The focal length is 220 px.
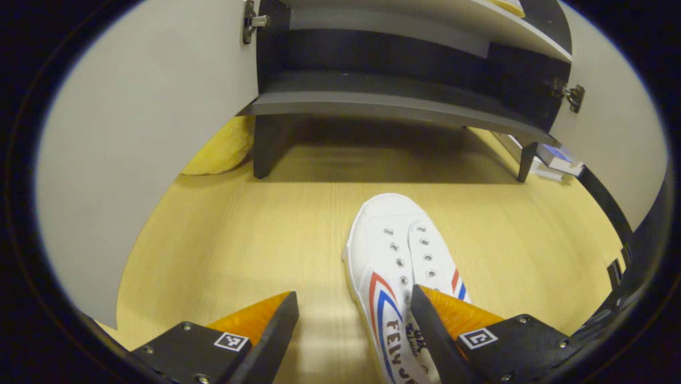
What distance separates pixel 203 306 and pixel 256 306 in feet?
0.349

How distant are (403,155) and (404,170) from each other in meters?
0.047

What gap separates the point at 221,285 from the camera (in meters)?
0.173

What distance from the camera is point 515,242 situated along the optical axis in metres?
0.213

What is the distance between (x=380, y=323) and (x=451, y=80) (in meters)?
0.526

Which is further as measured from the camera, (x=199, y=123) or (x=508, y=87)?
(x=508, y=87)

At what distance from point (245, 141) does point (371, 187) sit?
0.631 feet

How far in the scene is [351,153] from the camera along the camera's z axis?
1.127 feet

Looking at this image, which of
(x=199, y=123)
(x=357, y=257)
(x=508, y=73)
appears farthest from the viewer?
(x=508, y=73)

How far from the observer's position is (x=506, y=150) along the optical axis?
403 millimetres

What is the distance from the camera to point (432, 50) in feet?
1.073

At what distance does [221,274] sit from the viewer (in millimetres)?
182

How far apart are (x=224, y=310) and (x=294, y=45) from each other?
47.5 cm

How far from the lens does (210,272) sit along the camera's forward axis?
0.182m

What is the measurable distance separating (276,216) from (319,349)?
0.565 feet

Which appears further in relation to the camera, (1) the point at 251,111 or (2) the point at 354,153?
(2) the point at 354,153

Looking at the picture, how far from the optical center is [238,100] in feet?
0.547

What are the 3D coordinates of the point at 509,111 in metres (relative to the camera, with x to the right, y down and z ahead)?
(0.314, -0.169, 0.278)

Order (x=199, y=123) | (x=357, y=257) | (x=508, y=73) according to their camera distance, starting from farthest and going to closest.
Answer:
(x=508, y=73)
(x=357, y=257)
(x=199, y=123)

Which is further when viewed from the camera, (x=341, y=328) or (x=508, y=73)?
(x=508, y=73)

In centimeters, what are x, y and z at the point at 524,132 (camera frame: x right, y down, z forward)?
(26.5, -9.7, 21.2)

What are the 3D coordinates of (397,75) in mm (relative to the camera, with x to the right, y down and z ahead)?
(113, -271, 365)

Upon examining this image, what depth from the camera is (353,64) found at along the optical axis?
0.360 meters
